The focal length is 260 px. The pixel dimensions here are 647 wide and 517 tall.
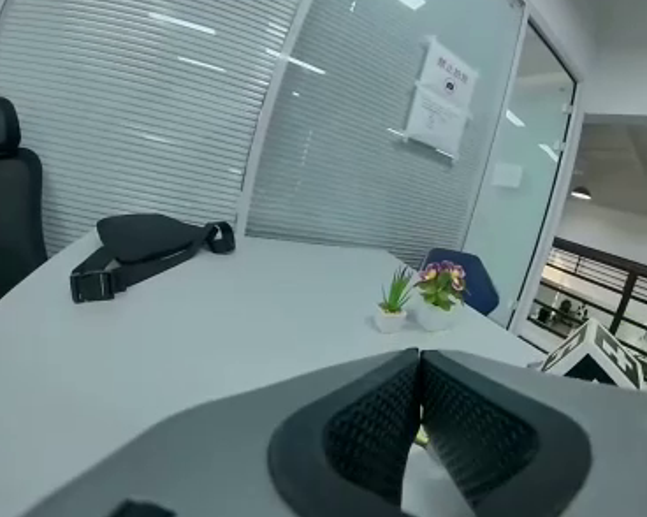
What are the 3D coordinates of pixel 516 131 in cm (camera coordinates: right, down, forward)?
(109.0, -75.2, 115.6)

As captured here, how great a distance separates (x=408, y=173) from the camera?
103.8cm

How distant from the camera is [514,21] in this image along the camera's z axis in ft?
2.79

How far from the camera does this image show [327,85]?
83.3 centimetres

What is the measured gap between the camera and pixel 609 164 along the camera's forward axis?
2480 millimetres

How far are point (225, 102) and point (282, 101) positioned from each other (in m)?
0.18

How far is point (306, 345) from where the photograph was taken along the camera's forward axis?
443mm

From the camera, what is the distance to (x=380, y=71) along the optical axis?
848mm

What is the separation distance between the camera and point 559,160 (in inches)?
53.98

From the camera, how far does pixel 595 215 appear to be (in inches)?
115.80

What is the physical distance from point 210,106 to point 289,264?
0.54m

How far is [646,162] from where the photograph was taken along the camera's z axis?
1.87m

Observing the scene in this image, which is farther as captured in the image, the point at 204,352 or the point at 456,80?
the point at 456,80

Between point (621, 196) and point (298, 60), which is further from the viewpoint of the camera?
point (621, 196)

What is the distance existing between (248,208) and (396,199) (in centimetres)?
58.1

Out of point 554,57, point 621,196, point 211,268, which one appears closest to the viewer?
point 211,268

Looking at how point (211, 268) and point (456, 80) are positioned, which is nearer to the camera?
point (211, 268)

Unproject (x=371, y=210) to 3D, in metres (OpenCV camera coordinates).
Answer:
(0.190, -0.195, 1.054)

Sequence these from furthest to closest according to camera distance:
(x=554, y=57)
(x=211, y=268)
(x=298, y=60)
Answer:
(x=554, y=57) → (x=298, y=60) → (x=211, y=268)

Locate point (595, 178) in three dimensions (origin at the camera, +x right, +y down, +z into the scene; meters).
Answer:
(4.451, -1.274, 2.766)

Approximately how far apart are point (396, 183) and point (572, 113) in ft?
5.69

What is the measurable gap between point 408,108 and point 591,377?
1.09 m

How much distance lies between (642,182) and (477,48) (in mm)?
4163
